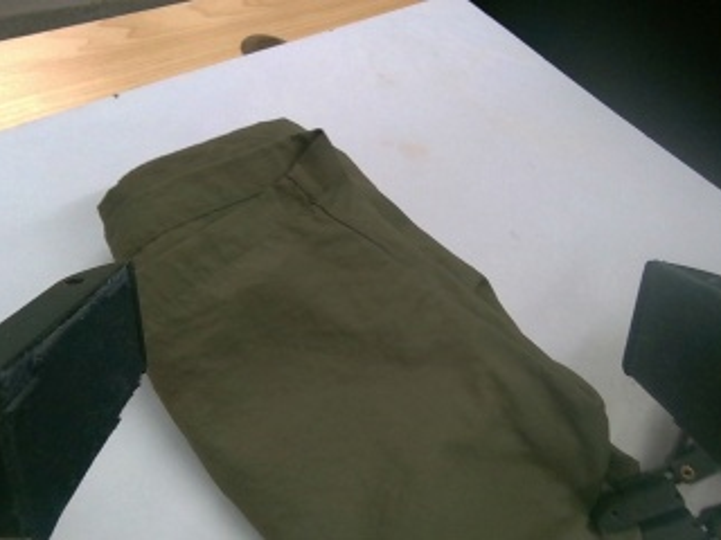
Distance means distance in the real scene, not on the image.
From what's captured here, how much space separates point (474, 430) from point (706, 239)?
1.058ft

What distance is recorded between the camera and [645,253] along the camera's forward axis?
1.257 ft

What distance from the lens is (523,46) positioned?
50.5cm

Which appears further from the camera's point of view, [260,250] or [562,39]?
[562,39]

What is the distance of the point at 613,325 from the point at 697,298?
0.905 feet

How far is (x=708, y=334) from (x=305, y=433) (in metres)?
0.16

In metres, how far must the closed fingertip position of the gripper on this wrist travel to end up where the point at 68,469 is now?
0.07

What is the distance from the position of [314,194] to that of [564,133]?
299mm

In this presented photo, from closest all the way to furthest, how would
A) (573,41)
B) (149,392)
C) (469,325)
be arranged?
(149,392) < (469,325) < (573,41)

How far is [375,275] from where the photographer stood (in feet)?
0.77

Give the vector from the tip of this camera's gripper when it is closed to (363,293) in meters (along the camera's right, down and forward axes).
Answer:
(-0.002, 0.009, 0.118)

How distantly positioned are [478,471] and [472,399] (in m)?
0.03

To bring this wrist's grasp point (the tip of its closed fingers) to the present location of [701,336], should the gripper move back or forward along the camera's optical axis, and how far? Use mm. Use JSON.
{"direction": "back", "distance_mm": 32}

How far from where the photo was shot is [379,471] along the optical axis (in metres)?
0.20

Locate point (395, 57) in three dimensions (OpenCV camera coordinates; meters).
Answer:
(0.029, -0.184, 0.424)

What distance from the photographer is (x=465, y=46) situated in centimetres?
47.1

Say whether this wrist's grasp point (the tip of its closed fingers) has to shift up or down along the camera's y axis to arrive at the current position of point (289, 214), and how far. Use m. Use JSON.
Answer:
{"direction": "up", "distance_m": 0.028}

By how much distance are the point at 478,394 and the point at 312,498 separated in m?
0.09

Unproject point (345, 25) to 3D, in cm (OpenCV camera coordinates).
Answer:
(-1.4, -21.5, 42.9)

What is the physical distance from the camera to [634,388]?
0.31 meters

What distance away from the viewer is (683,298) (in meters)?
0.08

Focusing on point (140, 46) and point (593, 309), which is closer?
point (593, 309)

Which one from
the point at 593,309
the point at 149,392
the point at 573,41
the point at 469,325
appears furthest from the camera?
the point at 573,41

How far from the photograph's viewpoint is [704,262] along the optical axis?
399 mm

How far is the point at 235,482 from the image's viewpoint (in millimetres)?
188

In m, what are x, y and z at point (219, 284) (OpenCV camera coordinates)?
(-0.060, 0.006, 0.203)
